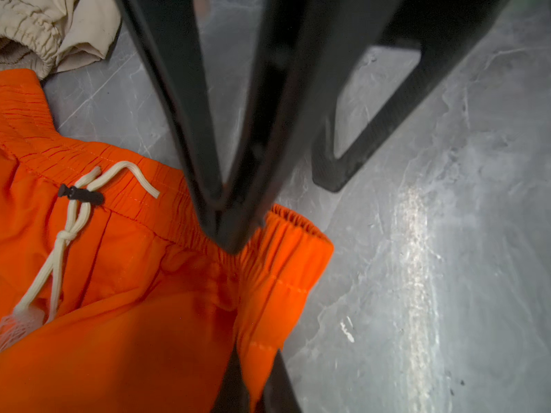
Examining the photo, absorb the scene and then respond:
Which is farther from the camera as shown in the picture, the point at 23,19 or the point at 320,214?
the point at 23,19

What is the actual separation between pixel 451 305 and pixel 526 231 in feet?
0.19

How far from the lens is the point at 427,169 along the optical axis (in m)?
0.16

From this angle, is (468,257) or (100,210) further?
(100,210)

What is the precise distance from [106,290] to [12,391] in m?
0.07

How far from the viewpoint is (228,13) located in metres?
0.21

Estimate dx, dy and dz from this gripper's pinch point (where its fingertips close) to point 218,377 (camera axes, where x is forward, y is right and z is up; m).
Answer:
(0.038, -0.025, -0.041)

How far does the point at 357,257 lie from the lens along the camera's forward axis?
0.15 meters

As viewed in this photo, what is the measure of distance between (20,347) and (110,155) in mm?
134

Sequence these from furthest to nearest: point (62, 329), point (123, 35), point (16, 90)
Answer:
point (123, 35)
point (16, 90)
point (62, 329)

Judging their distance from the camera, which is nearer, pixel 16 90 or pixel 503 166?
pixel 503 166

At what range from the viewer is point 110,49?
229 mm

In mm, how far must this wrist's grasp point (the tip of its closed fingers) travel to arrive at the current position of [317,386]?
77

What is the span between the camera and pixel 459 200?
15.3cm

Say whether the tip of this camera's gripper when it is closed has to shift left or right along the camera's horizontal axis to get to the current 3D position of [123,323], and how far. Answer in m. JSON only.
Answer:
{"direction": "left", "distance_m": 0.089}

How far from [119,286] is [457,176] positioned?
239 millimetres

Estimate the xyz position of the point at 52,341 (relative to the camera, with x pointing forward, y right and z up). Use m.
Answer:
(0.134, -0.141, -0.080)

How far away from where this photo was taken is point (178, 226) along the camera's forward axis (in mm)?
162

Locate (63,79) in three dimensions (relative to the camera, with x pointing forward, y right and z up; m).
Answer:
(0.231, -0.228, 0.128)

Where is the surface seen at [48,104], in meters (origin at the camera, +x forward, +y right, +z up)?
(0.227, -0.241, 0.102)

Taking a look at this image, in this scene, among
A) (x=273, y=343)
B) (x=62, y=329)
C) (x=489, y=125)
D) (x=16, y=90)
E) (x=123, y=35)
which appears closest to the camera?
(x=273, y=343)

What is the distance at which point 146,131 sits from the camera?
19.7 cm

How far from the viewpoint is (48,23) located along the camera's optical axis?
0.21m

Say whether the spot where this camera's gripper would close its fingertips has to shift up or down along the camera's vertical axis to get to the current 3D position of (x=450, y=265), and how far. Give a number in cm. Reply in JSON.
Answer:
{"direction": "up", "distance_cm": 1.9}

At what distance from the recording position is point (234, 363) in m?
0.07

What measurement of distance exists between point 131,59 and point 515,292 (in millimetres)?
340

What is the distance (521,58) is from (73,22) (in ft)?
1.23
